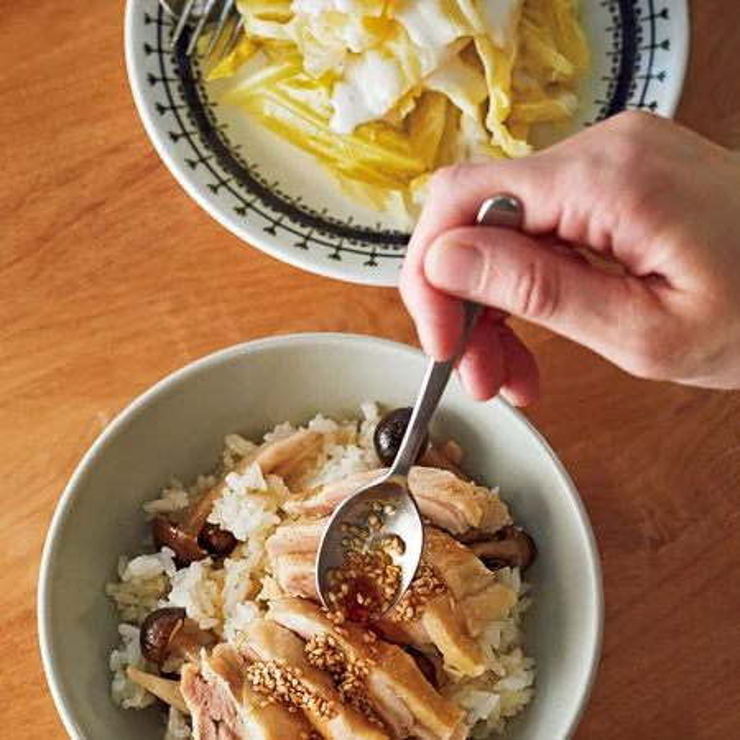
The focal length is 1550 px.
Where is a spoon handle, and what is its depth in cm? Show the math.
Position in the image: (443, 370)
Endpoints: (400, 472), (508, 196)
Apparent size = sqrt((508 - 400)^2 + (472 - 196)^2) = 296 px
Real size ≈ 7.5 cm
Distance from the camera = focal length * real size / apparent size = 1550 * 7.5 / 296 = 39.3 cm
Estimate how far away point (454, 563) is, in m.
0.415
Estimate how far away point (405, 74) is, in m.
0.474
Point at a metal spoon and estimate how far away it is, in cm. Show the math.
Position in the image: (398, 472)
Endpoints: (333, 610), (510, 196)
Apparent size = sqrt((510 - 333)^2 + (610 - 196)^2) = 450 px
Real size ≈ 12.1 cm
Distance from the camera = focal length * real size / apparent size = 1550 * 12.1 / 450 = 41.7 cm
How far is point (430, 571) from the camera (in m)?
0.416
